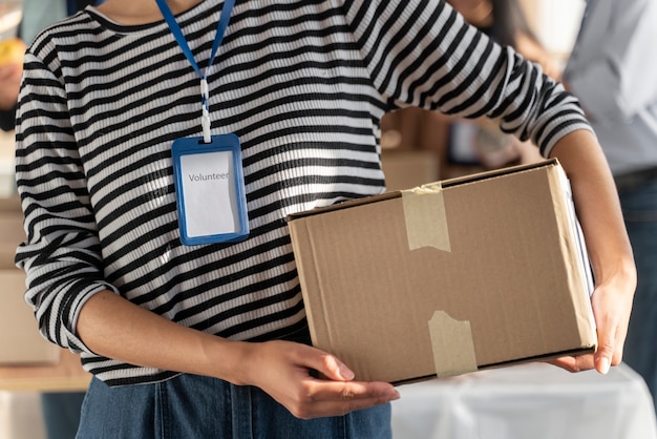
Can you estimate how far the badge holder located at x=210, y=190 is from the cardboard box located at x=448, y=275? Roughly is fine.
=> about 0.3 m
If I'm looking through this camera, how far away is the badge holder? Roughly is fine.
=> about 1.4 m
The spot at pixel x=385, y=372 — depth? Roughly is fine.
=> about 1.3 m
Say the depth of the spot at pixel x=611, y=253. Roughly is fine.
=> about 1.4 m
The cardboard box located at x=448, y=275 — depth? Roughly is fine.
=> about 1.3 m
